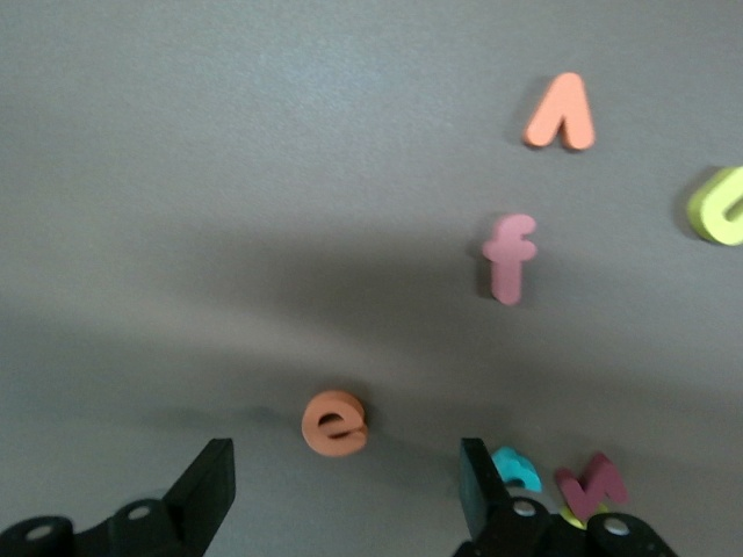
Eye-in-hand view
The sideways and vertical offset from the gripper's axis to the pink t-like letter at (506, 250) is 6 cm to the right and 7 cm up.
